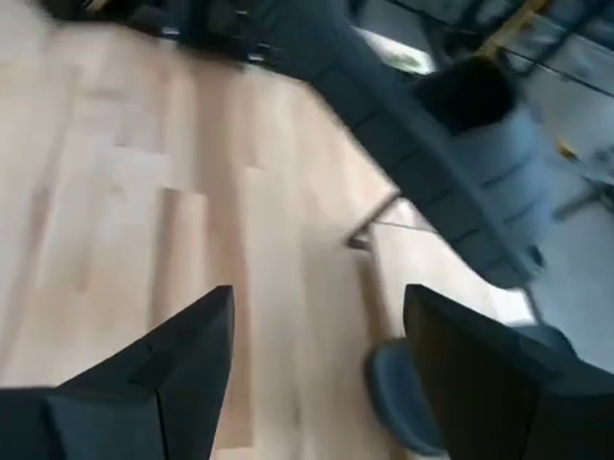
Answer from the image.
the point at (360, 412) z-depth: 0.372 m
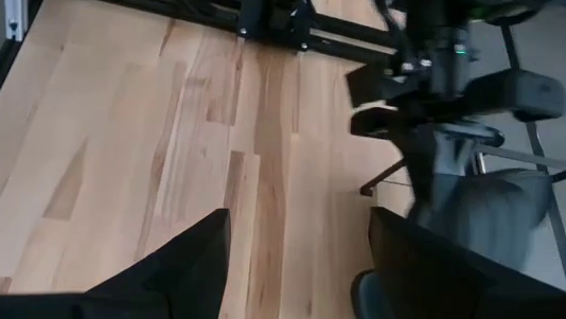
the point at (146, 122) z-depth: 0.482 m
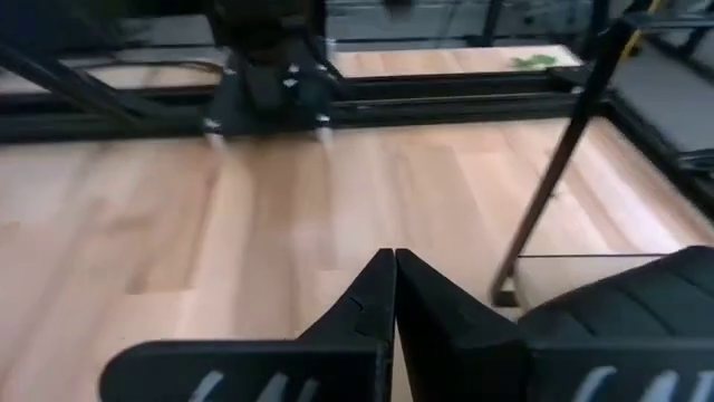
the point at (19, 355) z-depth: 0.217 m
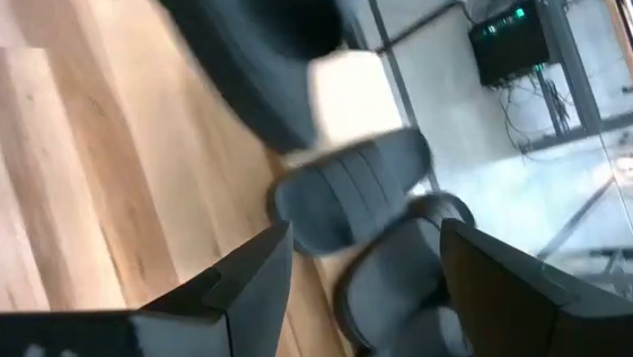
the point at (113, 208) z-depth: 0.309 m
